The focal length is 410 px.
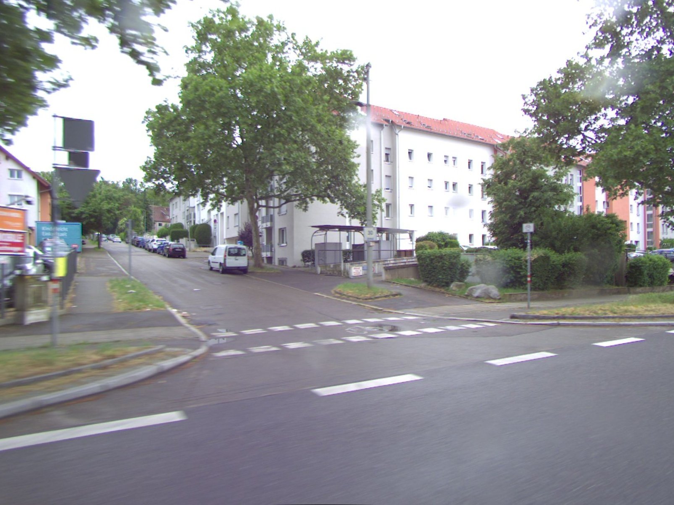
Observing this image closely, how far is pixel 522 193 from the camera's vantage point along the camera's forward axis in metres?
24.8

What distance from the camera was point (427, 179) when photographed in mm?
43841

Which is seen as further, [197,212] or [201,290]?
[197,212]

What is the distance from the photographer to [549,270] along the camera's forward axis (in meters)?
19.6

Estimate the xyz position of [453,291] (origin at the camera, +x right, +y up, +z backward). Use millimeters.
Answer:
(5003, -1600, -18002)

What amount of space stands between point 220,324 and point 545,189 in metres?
19.2

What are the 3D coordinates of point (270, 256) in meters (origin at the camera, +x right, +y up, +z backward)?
(-6.49, -0.41, -40.13)

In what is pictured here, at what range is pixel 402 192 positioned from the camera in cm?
4173

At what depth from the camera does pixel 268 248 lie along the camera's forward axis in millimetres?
40079

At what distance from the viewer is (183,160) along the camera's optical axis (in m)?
23.7

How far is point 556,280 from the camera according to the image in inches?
796

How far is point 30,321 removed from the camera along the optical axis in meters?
9.71

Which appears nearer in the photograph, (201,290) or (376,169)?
(201,290)

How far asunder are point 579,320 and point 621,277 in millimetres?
18352

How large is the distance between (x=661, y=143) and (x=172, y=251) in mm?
37805

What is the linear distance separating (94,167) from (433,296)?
41.3ft

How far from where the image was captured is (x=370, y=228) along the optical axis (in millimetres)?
18290

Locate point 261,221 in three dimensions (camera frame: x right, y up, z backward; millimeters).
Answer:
(-7202, 2827, -39272)

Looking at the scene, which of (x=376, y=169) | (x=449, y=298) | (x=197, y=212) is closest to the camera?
(x=449, y=298)

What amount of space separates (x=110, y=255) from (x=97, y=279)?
2197 cm

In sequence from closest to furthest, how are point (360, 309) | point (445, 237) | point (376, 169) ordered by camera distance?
1. point (360, 309)
2. point (445, 237)
3. point (376, 169)

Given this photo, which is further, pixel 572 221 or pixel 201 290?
pixel 572 221

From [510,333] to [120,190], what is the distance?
52144 millimetres
